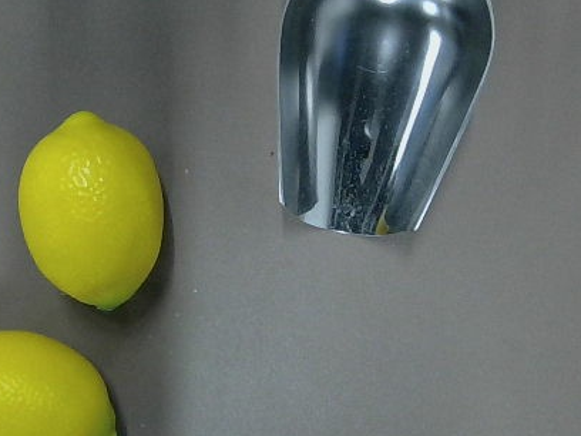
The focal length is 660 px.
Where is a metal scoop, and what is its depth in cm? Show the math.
Position in the image: (386, 30)
Edge pixels: (282, 29), (491, 29)
Size in the image = 491 - 282 = 209 px
Physical size ≈ 9.6 cm
Distance from the camera = focal length * physical size / size in the image = 660 * 9.6 / 209 = 30.3 cm
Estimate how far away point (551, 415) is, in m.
0.358
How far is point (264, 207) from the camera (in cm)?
35.1
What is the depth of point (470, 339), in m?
0.355
